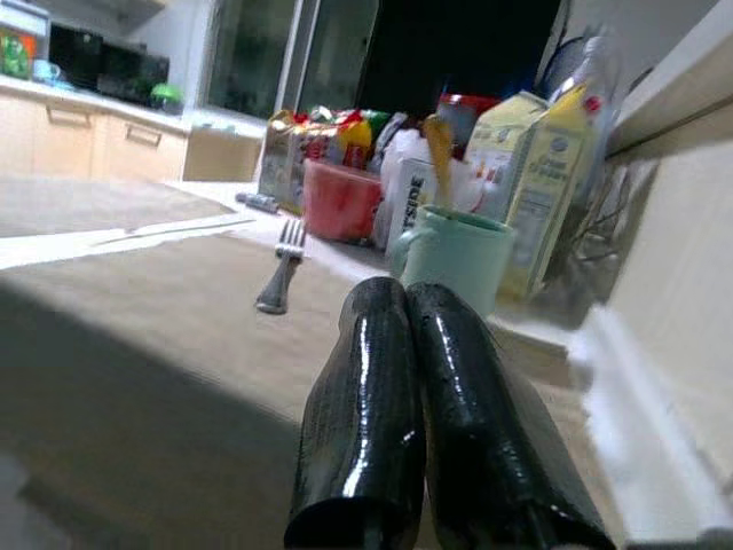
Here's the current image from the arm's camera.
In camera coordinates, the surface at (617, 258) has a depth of 44.3 cm.
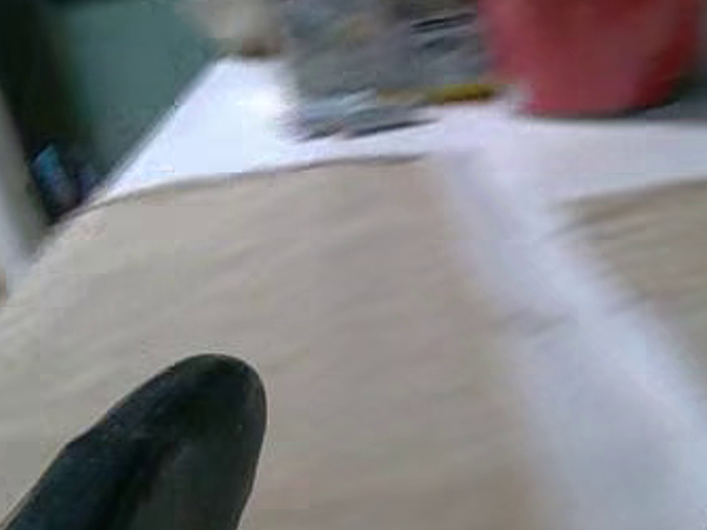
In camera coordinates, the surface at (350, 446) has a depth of 20.3 cm.
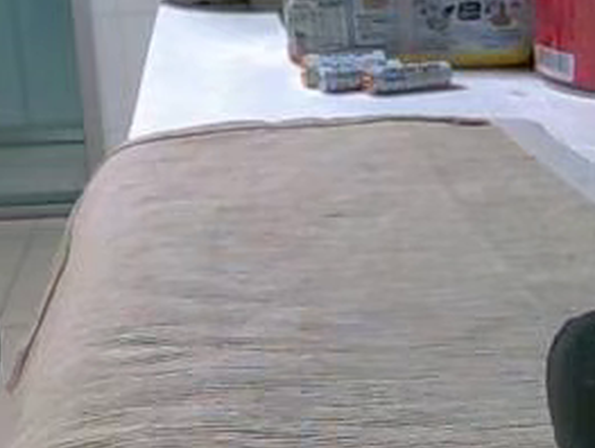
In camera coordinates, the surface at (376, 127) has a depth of 42.2 cm.
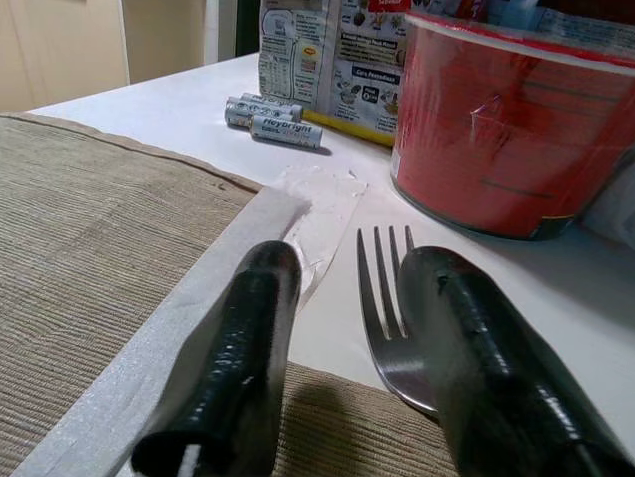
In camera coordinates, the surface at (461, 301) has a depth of 7.8 cm.
